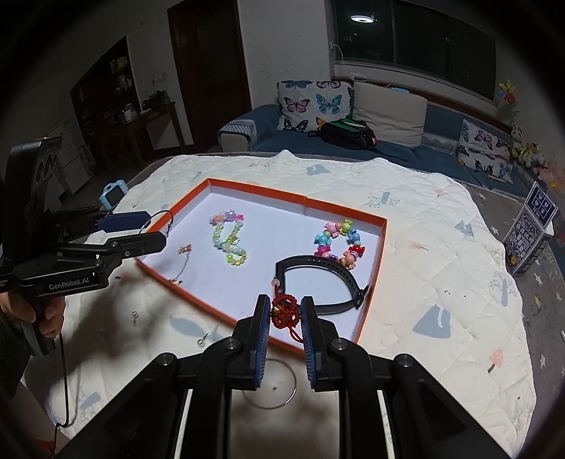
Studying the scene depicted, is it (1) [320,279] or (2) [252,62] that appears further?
(2) [252,62]

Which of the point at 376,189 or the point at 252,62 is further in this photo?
the point at 252,62

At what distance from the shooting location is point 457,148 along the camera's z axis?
1.259 metres

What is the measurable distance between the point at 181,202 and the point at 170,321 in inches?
7.55

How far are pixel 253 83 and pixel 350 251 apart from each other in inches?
83.80

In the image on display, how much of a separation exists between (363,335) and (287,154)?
38.2 centimetres

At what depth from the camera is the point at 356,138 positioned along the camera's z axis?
1246 millimetres

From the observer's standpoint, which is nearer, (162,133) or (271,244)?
(271,244)

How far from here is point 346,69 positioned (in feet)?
5.352

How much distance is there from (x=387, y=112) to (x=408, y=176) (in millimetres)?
1403

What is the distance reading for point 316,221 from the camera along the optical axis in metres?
0.299

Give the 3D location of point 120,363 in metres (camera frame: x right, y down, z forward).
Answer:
(-0.185, 0.136, 0.166)

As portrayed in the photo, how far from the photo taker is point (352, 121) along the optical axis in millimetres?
1409

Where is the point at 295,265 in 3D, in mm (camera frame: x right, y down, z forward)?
(13, 23, 238)

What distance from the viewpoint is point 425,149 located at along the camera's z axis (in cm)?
134.1

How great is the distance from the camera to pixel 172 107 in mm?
1953

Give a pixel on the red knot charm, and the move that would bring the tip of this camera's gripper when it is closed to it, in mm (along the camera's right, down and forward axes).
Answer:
[285, 311], offset (0, 0, -14)

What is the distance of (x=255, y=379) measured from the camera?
0.062 meters
